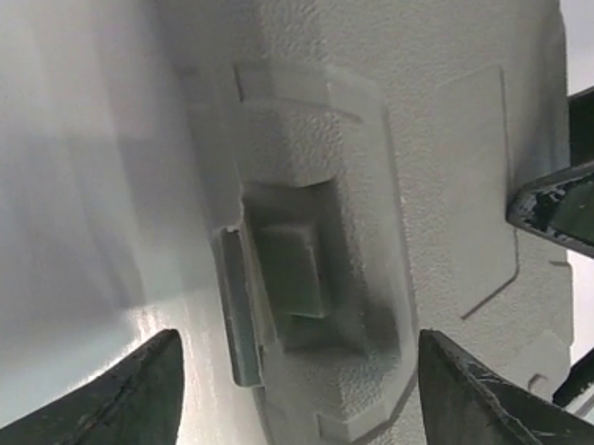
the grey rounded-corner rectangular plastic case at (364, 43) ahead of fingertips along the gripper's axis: 0.036 m
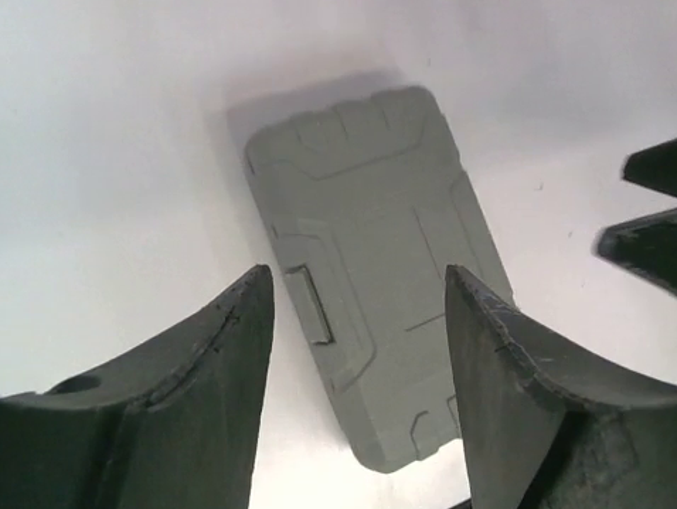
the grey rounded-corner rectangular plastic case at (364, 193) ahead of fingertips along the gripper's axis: 0.125 m
